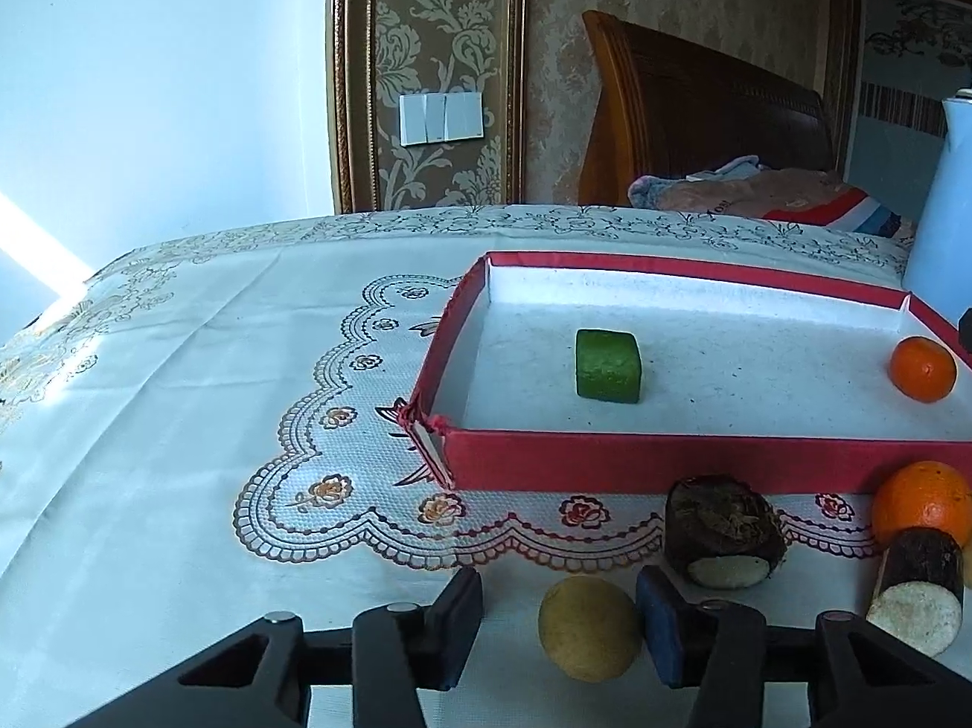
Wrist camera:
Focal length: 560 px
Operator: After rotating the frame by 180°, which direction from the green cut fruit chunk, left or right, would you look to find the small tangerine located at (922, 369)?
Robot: left
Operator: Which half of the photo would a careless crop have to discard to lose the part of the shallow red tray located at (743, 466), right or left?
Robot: right
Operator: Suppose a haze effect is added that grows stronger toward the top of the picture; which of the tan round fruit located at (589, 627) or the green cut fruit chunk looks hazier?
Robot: the green cut fruit chunk
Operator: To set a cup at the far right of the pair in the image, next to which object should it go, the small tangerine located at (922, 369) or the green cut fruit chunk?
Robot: the small tangerine
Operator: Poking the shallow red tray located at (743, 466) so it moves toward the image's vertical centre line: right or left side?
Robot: right
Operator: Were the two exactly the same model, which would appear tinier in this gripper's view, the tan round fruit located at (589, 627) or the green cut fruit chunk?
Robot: the green cut fruit chunk
